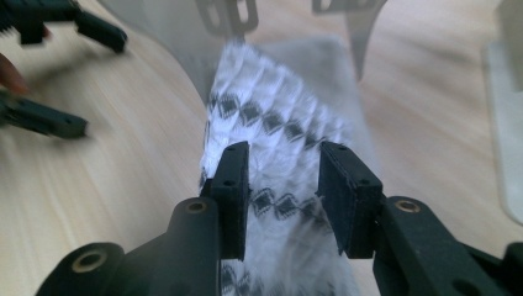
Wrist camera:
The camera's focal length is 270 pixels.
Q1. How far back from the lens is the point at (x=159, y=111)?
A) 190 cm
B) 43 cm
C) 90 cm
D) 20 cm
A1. D)

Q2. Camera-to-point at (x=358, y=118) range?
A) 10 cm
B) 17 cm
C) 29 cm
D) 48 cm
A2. B)

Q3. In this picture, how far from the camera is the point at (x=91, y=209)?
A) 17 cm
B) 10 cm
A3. A)

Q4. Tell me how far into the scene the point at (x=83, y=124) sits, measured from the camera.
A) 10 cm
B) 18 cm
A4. B)

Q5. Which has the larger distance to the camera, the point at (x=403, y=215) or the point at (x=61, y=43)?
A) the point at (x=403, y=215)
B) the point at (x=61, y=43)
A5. B)

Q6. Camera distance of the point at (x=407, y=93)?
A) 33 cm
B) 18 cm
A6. B)

